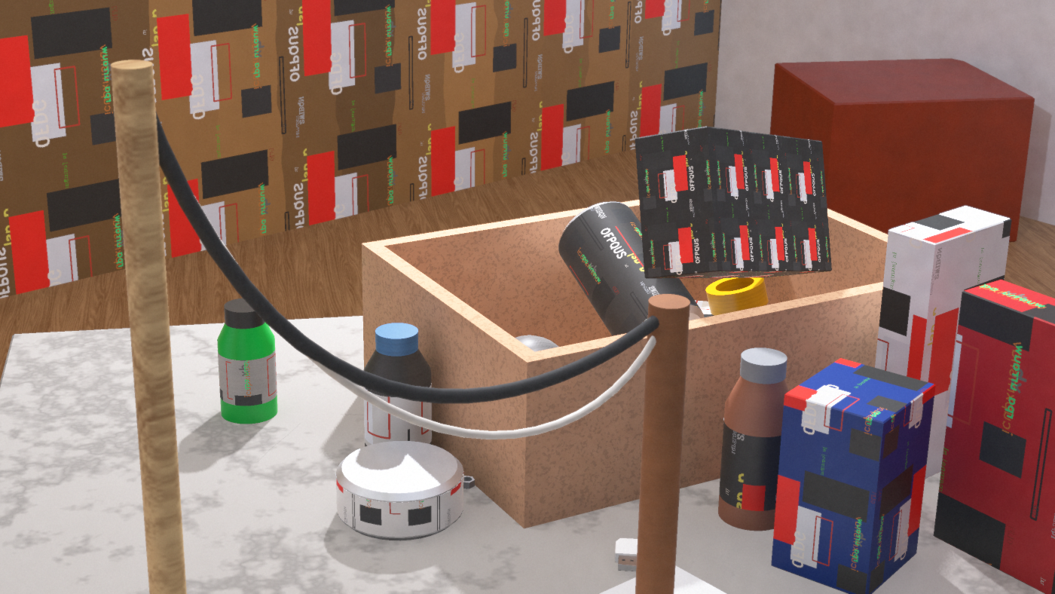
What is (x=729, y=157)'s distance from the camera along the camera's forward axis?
120.1cm

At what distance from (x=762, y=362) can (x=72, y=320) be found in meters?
2.53

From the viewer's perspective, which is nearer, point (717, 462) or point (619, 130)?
point (717, 462)

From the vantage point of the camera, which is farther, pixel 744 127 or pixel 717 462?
pixel 744 127

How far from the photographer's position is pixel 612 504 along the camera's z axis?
1.13m

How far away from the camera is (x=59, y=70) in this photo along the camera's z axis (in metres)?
3.43

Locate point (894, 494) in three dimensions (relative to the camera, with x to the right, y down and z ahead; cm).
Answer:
(22.6, 12.2, 102.2)

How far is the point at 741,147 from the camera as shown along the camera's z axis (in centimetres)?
121.5

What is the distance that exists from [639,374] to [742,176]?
19.4cm

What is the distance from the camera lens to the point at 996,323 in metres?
1.02

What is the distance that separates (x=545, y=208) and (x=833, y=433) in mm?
3135

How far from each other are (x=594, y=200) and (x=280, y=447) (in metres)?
3.02

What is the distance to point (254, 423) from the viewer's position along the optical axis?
124.6cm

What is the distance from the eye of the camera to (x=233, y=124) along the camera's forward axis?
3.74 meters

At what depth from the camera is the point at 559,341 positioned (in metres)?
1.38

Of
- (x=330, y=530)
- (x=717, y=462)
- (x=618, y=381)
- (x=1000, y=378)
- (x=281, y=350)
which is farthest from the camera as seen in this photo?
(x=281, y=350)

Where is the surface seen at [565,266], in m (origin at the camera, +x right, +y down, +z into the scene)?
(0.031, -0.025, 1.355)
